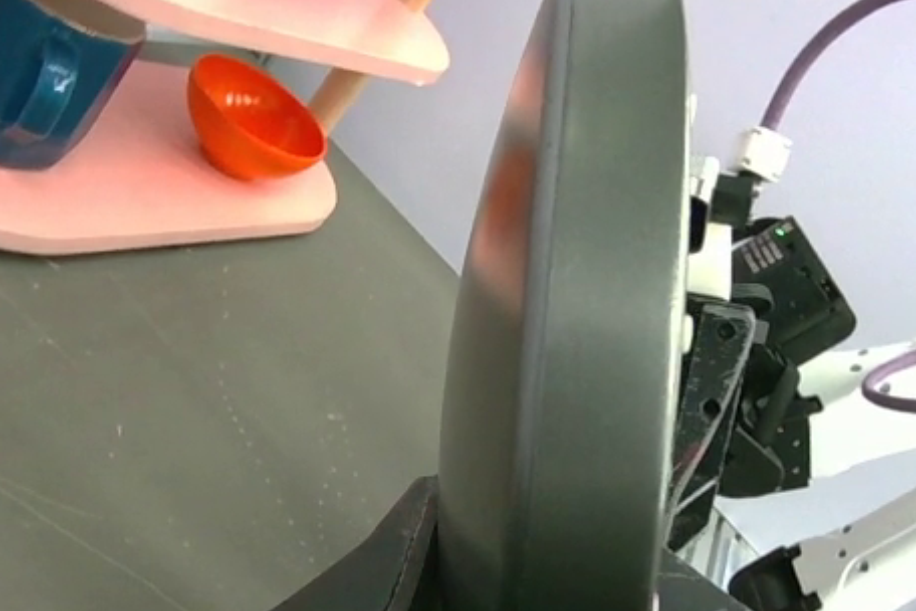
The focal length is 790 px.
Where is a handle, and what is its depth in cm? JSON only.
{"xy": [47, 103], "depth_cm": 39.1}
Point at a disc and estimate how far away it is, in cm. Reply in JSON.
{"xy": [559, 404], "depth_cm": 7.1}
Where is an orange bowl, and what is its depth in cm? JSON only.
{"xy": [252, 145], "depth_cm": 57.1}
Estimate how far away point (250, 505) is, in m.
0.47
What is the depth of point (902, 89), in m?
0.71
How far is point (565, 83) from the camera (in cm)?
7.9
